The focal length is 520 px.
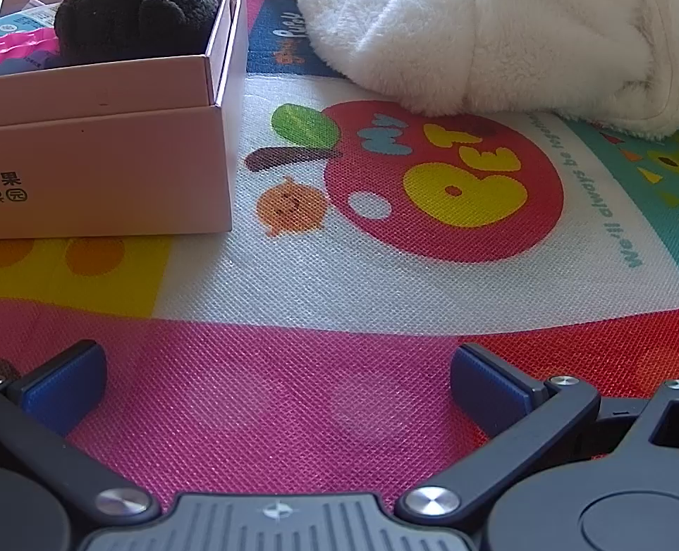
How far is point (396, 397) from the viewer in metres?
0.139

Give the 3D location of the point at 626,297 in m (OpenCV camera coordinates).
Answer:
(0.100, 0.010, 0.164)

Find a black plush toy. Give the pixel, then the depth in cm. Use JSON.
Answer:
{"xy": [137, 1], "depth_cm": 15.5}

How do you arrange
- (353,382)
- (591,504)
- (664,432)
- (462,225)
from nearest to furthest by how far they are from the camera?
(591,504) < (664,432) < (353,382) < (462,225)

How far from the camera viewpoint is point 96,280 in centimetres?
16.6

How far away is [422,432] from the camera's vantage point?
13.1 centimetres

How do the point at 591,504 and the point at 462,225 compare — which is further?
the point at 462,225

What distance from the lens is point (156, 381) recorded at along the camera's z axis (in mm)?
139

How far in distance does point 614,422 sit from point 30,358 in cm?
15.1

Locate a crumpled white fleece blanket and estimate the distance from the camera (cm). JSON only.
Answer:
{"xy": [517, 1], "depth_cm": 23.3}

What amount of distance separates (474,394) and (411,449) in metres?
0.021

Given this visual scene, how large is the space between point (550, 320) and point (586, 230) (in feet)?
0.184

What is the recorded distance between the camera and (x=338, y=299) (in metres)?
0.165

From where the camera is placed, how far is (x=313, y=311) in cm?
16.1

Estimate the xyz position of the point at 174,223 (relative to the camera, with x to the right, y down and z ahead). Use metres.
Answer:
(-0.058, -0.018, 0.179)

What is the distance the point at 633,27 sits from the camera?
9.72 inches

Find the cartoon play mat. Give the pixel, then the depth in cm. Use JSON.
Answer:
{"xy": [412, 241], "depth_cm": 18.6}

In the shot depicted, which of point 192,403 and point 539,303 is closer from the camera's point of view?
point 192,403

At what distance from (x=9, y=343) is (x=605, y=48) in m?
0.309

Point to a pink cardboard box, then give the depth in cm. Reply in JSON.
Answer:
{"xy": [24, 163], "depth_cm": 15.3}

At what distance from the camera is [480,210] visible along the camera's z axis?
0.203 metres
